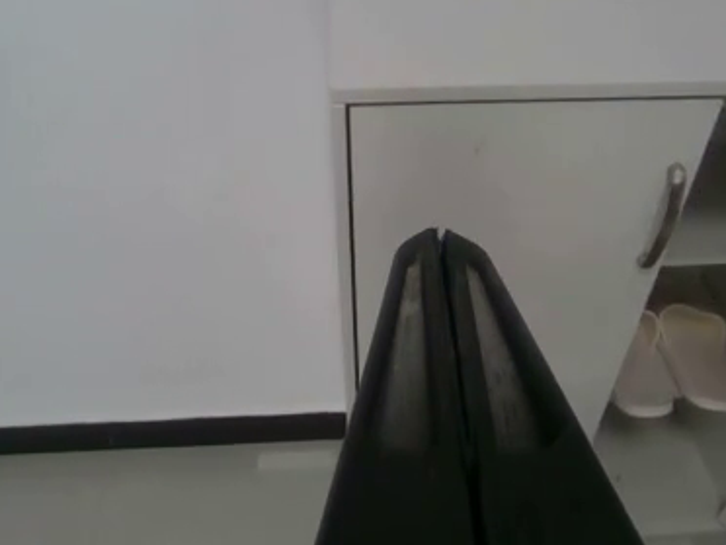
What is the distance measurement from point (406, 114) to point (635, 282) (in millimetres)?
229

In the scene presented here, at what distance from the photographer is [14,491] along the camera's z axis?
955 mm

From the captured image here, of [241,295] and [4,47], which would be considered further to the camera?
[241,295]

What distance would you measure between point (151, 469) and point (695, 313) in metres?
0.788

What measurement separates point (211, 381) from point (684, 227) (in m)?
0.642

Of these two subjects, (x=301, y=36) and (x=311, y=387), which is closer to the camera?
(x=301, y=36)

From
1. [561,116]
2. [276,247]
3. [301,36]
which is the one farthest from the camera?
[276,247]

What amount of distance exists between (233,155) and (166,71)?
10.5 cm

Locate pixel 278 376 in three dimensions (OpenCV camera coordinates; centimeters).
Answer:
(-12.0, 14.7, 91.1)

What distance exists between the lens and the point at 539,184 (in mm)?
400

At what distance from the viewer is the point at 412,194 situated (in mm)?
395

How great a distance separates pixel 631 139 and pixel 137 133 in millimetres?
485

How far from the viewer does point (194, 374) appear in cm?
90.3

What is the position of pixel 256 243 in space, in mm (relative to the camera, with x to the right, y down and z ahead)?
(-124, -34, 756)

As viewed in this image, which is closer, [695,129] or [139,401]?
[695,129]

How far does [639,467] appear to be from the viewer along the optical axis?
2.750ft

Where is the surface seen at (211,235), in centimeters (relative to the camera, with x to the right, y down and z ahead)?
(-17.4, -4.2, 74.5)

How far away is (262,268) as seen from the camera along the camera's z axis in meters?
0.781

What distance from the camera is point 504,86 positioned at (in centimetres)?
35.3

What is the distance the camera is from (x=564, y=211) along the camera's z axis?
0.416 m

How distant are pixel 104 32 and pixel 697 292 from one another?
73.7 cm

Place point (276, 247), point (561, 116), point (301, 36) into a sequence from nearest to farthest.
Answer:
1. point (561, 116)
2. point (301, 36)
3. point (276, 247)

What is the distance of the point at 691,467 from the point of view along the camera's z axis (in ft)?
2.740
